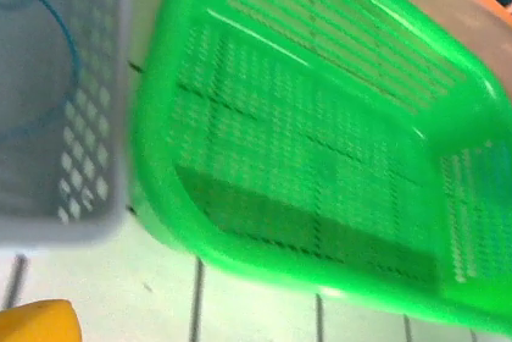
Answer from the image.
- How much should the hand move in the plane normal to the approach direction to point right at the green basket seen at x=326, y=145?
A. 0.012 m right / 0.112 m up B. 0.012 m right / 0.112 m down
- B
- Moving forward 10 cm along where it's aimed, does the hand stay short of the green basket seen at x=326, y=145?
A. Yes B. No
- A
